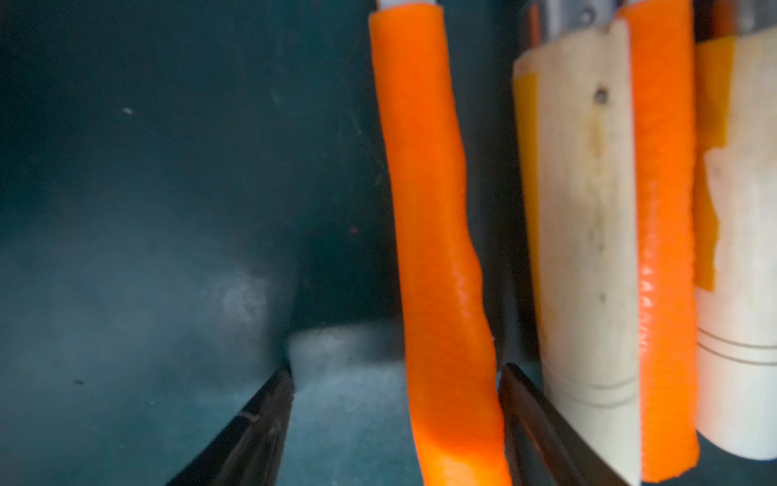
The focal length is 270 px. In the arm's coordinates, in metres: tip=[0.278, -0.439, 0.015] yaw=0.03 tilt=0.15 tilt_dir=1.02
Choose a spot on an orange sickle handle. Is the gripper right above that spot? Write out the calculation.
Orange sickle handle: at (457, 419)
Spot straight below the gripper: (384, 374)
Gap right in the picture: about 0.017 m
Gap up in the picture: about 0.011 m, after correcting for the viewing angle (in raw pixels, the point is below the landing spot)
Picture right, in the arm's axes = (cos(yaw), sin(yaw)) = (cos(0.03), sin(0.03)) = (1.000, 0.030)
Picture up, in the arm's axes = (-sin(yaw), cos(yaw)) = (-0.030, 1.000)
Move = gap right * picture right + gap up * picture up = 0.017 * (1.000, 0.030) + 0.011 * (-0.030, 1.000) = (0.017, 0.012) m
Goal = tip + move = (0.278, -0.439) + (0.017, 0.012) = (0.295, -0.427) m
Distance to move = sqrt(0.017^2 + 0.012^2) = 0.021 m
Lined up (within 0.02 m)? 0.021 >= 0.02, so no
